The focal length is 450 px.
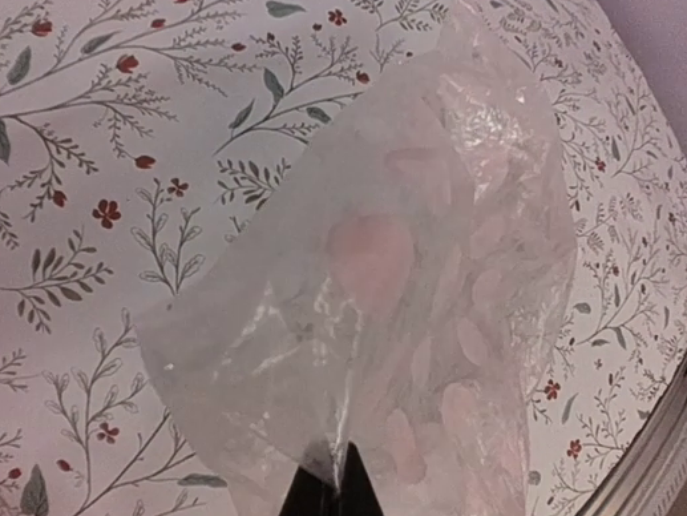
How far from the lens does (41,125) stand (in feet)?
0.749

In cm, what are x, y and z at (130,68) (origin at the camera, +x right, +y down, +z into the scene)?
(-14.0, -12.4, 25.8)

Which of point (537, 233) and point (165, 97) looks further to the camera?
point (537, 233)

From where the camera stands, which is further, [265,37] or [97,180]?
[265,37]

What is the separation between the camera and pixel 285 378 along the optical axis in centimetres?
23.4

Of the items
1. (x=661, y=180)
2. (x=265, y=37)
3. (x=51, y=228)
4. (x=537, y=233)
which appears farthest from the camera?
(x=661, y=180)

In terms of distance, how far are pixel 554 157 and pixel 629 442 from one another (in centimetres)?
29.0

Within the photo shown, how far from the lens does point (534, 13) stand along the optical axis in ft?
1.490

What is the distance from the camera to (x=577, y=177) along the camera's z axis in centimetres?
40.4

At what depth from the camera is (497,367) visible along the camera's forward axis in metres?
0.309

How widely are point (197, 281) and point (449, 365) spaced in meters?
0.167

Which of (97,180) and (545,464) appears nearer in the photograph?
(97,180)

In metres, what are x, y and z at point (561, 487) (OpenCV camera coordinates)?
(0.183, 0.195, 0.320)

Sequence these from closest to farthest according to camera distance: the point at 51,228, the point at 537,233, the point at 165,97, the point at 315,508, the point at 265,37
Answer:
the point at 315,508 < the point at 51,228 < the point at 165,97 < the point at 265,37 < the point at 537,233

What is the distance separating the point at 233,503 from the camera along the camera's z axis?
22.9 centimetres

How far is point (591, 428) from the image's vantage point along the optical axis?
0.346 m

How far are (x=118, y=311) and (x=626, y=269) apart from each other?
1.493ft

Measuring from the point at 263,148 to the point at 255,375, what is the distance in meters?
0.143

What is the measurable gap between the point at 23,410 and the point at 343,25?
35.1cm

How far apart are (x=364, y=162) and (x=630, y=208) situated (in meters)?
0.338

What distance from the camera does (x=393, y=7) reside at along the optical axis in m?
0.360

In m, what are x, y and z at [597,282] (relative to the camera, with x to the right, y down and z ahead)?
(0.240, 0.026, 0.385)

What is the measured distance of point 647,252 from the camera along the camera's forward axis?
0.435 meters
